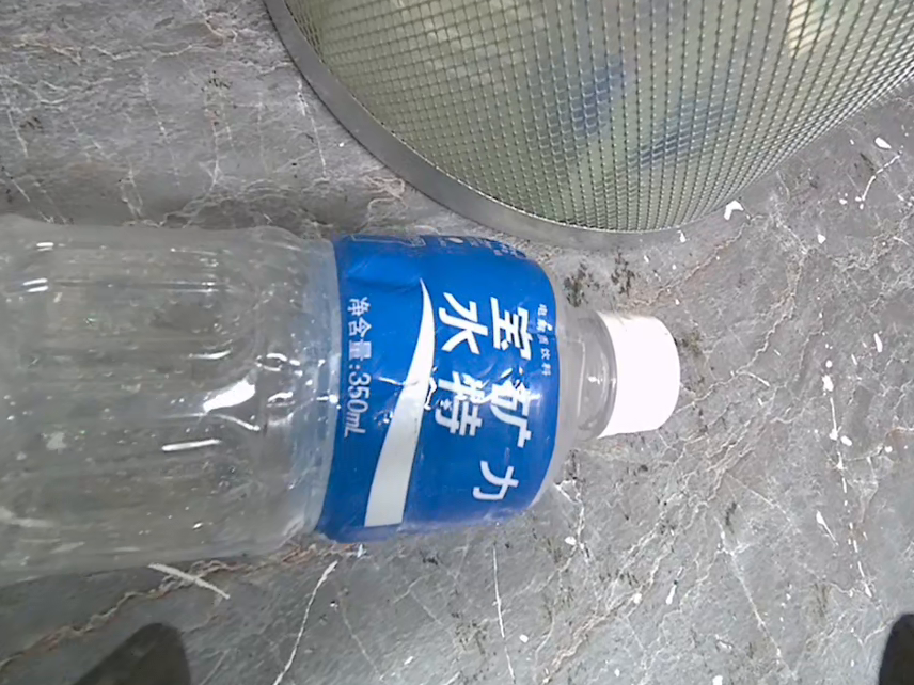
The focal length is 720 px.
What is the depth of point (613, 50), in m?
0.164
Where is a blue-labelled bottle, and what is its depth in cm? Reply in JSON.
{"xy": [124, 396], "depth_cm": 13.1}
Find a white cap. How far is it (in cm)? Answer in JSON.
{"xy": [643, 347], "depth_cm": 18.7}
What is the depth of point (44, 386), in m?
0.125
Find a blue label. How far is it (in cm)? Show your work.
Location: (451, 373)
Endpoints: (339, 386), (558, 398)
Size in the image = √((558 - 339)² + (398 - 386)²) = 219 px
Physical size ≈ 4.5 cm
Distance from the camera = focal length × physical size / size in the image = 720 × 4.5 / 219 = 14.8 cm
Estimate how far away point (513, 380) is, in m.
0.149
